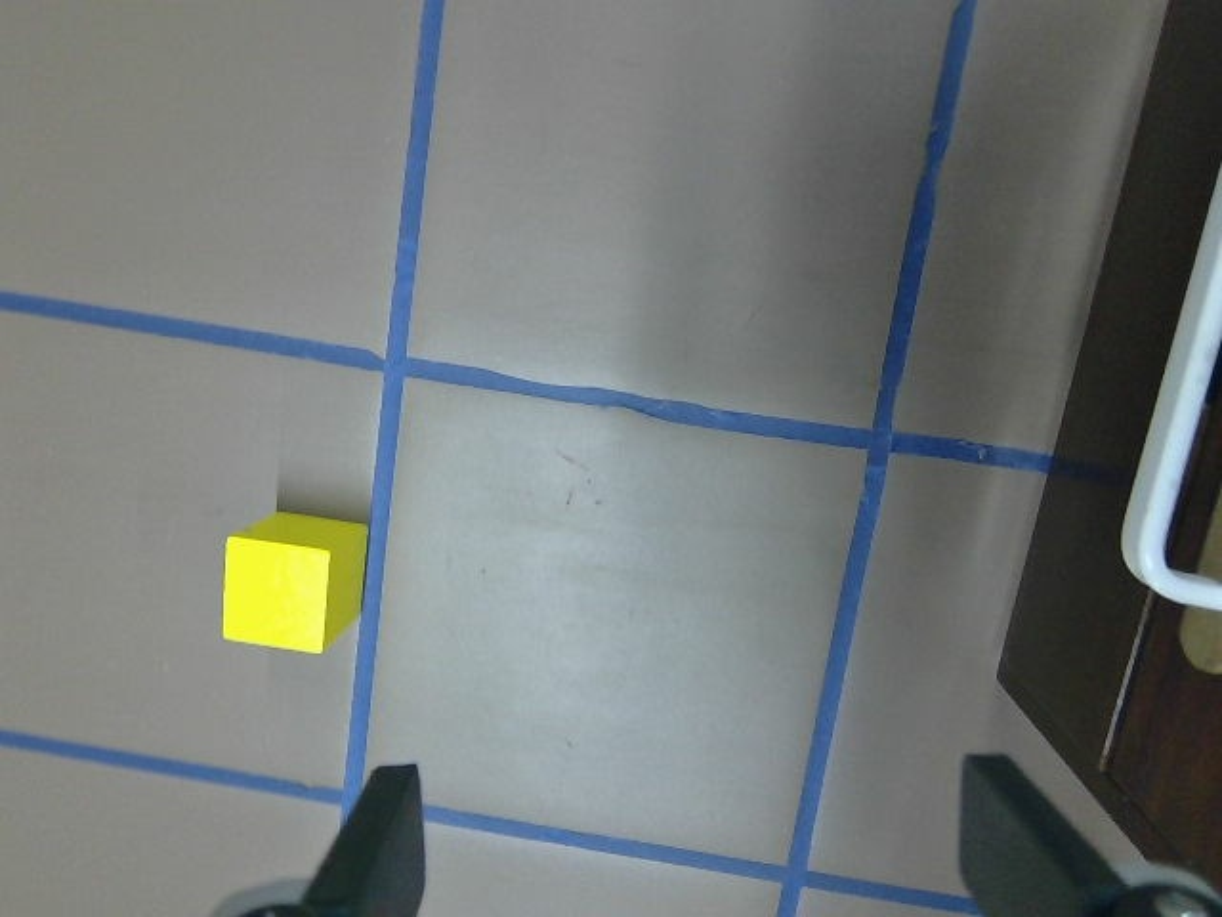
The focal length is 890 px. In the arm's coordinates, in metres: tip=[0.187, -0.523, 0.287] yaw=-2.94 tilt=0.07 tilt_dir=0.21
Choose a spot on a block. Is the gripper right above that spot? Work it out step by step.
Block: pixel (294, 568)
Going straight down, the gripper lands at: (686, 510)
Error right in the picture ≈ -0.180 m
Error up in the picture ≈ -0.016 m
Picture right, in the arm's axes = (cos(yaw), sin(yaw)) = (cos(-2.94), sin(-2.94)) = (-0.980, -0.200)
Picture up, in the arm's axes = (-sin(yaw), cos(yaw)) = (0.200, -0.980)
Move = error right × picture right + error up × picture up = -0.180 × (-0.980, -0.200) + (-0.016) × (0.200, -0.980) = (0.173, 0.052) m
New position = tip + move = (0.187, -0.523) + (0.173, 0.052) = (0.360, -0.471) m
Distance to move = √(0.173² + 0.052²) = 0.181 m
Lined up (within 0.02 m)? 0.181 ≥ 0.02, so no
